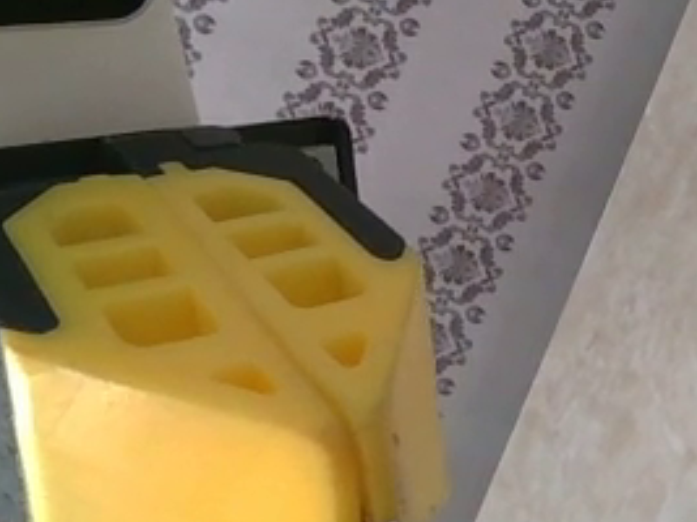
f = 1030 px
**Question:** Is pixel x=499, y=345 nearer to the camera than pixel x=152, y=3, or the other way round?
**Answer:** Pixel x=152, y=3 is the nearer one.

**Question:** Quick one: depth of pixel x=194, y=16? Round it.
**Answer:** Roughly 29 inches.

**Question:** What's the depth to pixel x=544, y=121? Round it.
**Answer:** Its depth is about 31 inches.

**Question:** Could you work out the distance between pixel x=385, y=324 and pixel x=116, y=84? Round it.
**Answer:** Straight line: 3 inches.

